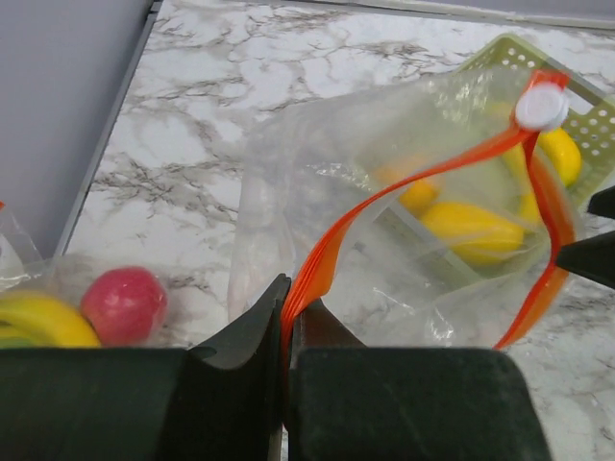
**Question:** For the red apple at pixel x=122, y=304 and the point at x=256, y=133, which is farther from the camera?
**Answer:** the point at x=256, y=133

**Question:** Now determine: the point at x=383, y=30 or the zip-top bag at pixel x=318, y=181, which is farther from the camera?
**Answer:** the point at x=383, y=30

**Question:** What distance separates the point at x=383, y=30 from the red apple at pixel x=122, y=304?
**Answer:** 54.1 centimeters

